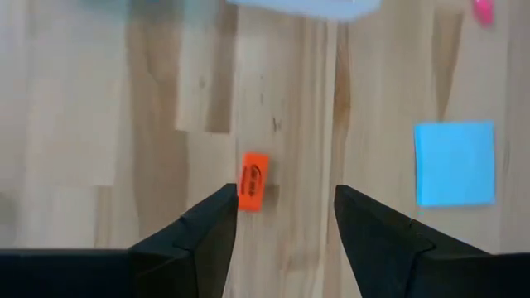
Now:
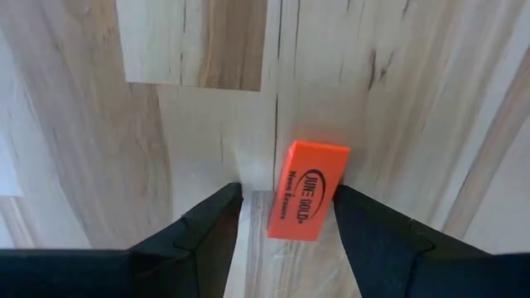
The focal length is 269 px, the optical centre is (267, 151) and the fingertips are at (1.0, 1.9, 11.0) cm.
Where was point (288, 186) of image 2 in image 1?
[243, 176]
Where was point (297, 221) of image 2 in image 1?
[249, 196]
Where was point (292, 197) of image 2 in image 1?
[246, 181]
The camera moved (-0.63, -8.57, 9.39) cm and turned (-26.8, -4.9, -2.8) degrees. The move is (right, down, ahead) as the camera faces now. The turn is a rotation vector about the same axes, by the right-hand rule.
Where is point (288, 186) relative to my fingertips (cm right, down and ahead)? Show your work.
In image 1: (243, 176)
Lens distortion: small
Corrected for the turn = (243, 176) rotated by (26.8, 4.9, 2.8) degrees = (268, 44)
Shift in y = 44 - 186 = -142 px
Pixels from centre = 44 - 151 = -107 px
Depth = (focal length * move down - pixels from centre * move ahead) / shift = (269 * (-8.57) - (-107) * 9.39) / (-142) = (-2305.33 - (-1004.73)) / (-142) = -1300.6 / (-142) = 9.2 cm
Right of the camera = (x - centre x) * depth / focal length = (288 - 267) * 9.2 / 269 = 0.7 cm
Down from the camera = (y - centre y) * depth / focal length = (186 - 151) * 9.2 / 269 = 1.2 cm
Offset = (right, down, depth) - fingertips = (0.7, 1.2, 9.2) - (1.0, 1.9, 11.0) = (-0.3, -0.7, -1.8) cm
If I closed now, would that point be between the fingertips? maybe
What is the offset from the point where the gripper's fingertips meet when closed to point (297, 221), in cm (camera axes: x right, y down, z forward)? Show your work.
In image 1: (249, 196)
Lens distortion: small
Corrected for the turn = (249, 196) rotated by (26.8, 4.9, 2.8) degrees = (273, 67)
Shift in y = 67 - 221 = -154 px
Pixels from centre = 67 - 151 = -84 px
Depth = (focal length * move down - pixels from centre * move ahead) / shift = (269 * (-8.57) - (-84) * 9.39) / (-154) = (-2305.33 - (-788.76)) / (-154) = -1516.57 / (-154) = 9.8 cm
Right of the camera = (x - centre x) * depth / focal length = (297 - 267) * 9.8 / 269 = 1.1 cm
Down from the camera = (y - centre y) * depth / focal length = (221 - 151) * 9.8 / 269 = 2.6 cm
Offset = (right, down, depth) - fingertips = (1.1, 2.6, 9.8) - (1.0, 1.9, 11.0) = (0.1, 0.7, -1.2) cm
If I closed now, would that point be between the fingertips? yes
